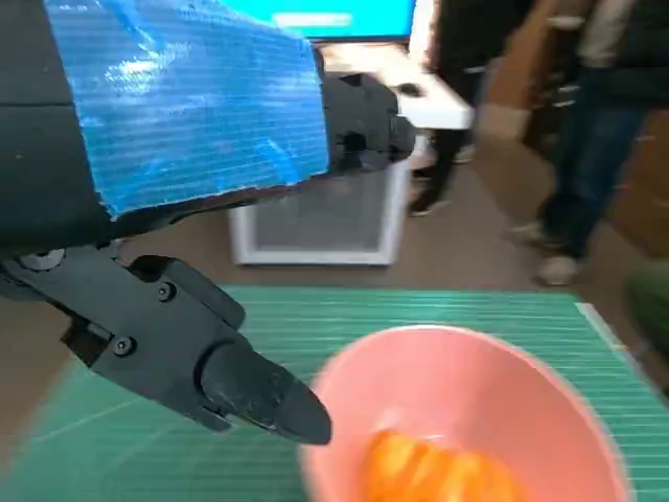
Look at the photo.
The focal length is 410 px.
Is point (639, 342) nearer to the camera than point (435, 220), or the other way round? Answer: point (639, 342)
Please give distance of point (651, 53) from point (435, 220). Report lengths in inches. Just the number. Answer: 42.3
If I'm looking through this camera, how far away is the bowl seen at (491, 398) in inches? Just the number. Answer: 13.5
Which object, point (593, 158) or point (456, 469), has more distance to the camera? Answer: point (593, 158)
